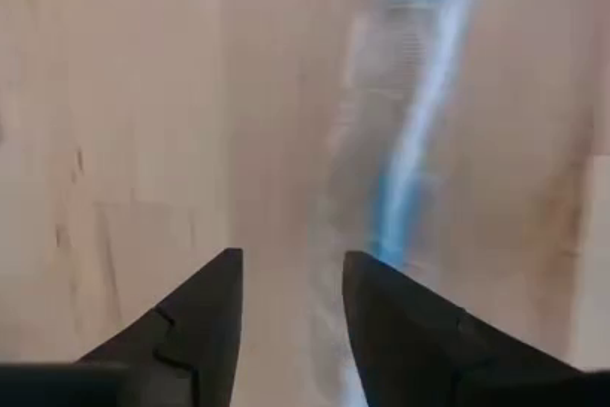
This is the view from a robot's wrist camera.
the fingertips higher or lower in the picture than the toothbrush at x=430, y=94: Lower.
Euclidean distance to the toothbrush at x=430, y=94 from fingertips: 0.052 m.
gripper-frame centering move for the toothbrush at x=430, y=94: Right 0.032 m and up 0.035 m.
